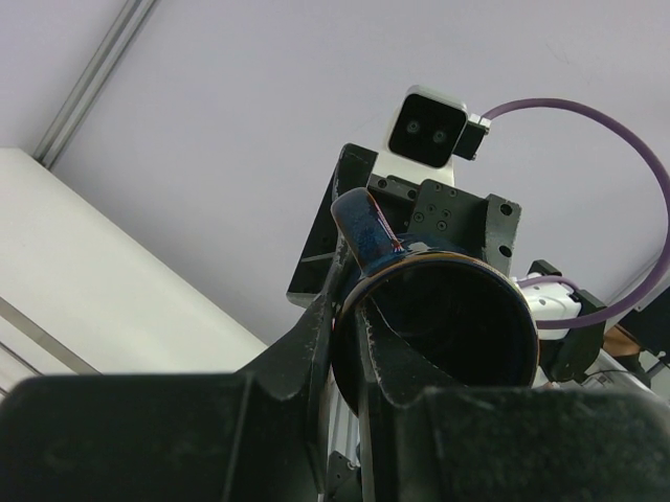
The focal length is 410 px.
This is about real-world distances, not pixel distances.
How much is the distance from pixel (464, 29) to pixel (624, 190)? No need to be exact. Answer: about 417 mm
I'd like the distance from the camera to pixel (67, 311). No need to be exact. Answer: about 520 mm
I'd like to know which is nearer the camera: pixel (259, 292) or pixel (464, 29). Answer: pixel (464, 29)
